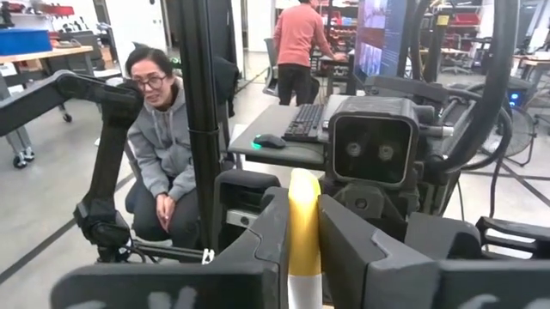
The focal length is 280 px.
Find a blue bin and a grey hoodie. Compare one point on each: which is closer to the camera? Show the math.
Blue bin: at (21, 41), depth ≈ 250.6 cm
Grey hoodie: at (157, 133), depth ≈ 123.8 cm
Compare the depths: 123.8 < 250.6
Answer: grey hoodie
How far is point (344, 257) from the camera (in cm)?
7.3
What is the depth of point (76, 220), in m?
0.534
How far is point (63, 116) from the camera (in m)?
3.696
